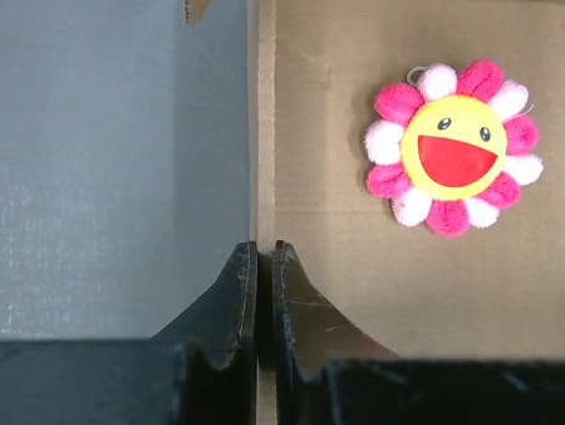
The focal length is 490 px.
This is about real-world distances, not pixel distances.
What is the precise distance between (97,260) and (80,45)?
0.084 meters

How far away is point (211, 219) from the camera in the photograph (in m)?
0.193

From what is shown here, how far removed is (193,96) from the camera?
0.631 feet

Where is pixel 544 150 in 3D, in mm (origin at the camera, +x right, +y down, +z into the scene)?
(112, -27, 213)

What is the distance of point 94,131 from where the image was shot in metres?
0.186

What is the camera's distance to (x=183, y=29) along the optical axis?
0.192m

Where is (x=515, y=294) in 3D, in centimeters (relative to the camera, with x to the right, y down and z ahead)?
(9.7, 3.4, 21.0)

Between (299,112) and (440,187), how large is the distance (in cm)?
6.2

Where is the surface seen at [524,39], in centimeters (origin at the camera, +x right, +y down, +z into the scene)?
(10.4, -7.4, 21.0)

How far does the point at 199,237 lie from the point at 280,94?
0.065 meters

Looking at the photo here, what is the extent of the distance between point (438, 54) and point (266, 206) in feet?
0.395

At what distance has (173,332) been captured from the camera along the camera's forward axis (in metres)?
0.084

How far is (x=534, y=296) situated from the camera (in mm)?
211

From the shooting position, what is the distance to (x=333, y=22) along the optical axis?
19.8 cm

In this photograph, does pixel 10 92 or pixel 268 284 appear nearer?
pixel 268 284

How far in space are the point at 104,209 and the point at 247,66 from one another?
0.078 metres

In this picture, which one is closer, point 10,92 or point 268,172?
point 268,172

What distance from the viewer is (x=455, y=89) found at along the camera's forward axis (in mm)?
190

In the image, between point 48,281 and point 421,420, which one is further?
point 48,281

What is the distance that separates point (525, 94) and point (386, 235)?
0.076 m

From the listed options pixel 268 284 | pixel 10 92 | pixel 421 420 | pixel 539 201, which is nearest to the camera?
pixel 421 420

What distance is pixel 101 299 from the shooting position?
186 millimetres

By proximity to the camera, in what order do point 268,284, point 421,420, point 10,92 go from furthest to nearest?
point 10,92 > point 268,284 > point 421,420
